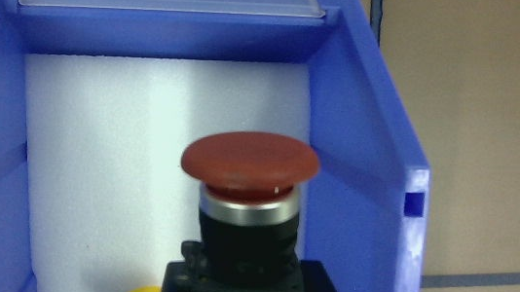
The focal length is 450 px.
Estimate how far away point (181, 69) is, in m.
0.277
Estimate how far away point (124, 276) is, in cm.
28.9
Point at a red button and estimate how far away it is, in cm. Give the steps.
Pixel: (248, 165)
Edges: (182, 166), (319, 166)
Apparent size = 319 − 182 = 137 px
True size ≈ 4.3 cm
Distance from the camera = focal length × true size / apparent size = 450 × 4.3 / 137 = 14.1 cm
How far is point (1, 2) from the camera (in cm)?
22.2
